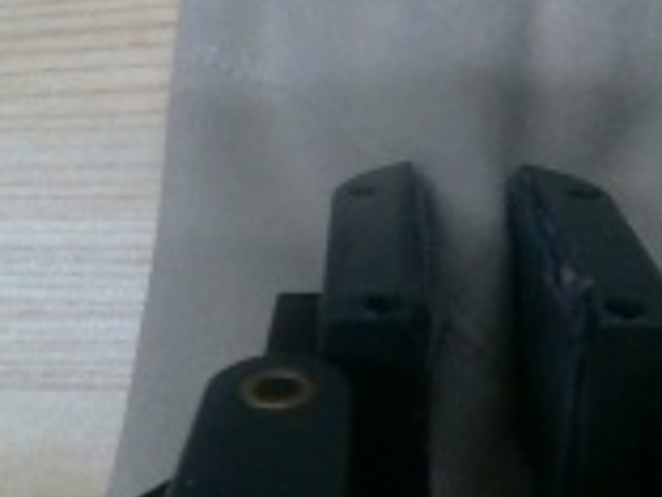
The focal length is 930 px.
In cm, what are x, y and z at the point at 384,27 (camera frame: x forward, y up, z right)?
(11.4, 2.8, 0.7)

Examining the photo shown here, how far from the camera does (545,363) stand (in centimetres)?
8.2

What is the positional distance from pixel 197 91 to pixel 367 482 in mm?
60

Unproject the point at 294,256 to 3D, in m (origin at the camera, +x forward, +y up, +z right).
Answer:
(0.102, -0.001, -0.004)

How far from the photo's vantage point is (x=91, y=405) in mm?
117

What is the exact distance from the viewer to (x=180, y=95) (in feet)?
0.395

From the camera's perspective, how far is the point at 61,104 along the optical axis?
14.3 cm

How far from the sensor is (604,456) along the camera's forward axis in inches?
2.94

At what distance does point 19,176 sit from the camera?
13.8cm

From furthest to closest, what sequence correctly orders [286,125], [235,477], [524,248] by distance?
[286,125], [524,248], [235,477]

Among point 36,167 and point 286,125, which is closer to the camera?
point 286,125

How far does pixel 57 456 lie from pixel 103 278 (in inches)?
0.94

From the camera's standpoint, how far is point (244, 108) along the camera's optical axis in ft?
0.374

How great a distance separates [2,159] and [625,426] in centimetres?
10.2

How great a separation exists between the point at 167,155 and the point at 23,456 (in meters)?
0.042

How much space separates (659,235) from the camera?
0.099 meters

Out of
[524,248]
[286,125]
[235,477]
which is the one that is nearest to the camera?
[235,477]

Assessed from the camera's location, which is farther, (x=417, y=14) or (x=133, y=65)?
(x=133, y=65)

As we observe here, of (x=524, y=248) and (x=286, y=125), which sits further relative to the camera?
(x=286, y=125)

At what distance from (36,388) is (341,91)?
2.19 inches

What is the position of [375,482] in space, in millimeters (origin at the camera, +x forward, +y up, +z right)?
(78, -19, 4)

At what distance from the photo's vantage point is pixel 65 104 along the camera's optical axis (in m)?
0.142

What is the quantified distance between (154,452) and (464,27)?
6.1 centimetres
